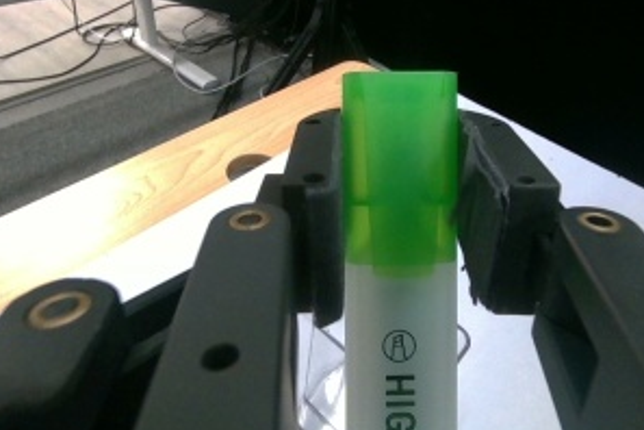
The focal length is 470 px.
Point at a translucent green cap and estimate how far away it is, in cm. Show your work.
Pixel: (400, 118)
Edges: (400, 72), (400, 274)
Size in the image = 274 - 72 = 202 px
Real size ≈ 4.3 cm
Distance from the camera = focal length * real size / size in the image = 470 * 4.3 / 202 = 10.0 cm
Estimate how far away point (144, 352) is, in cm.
6.6
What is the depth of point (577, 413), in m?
0.068
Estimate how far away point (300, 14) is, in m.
1.660
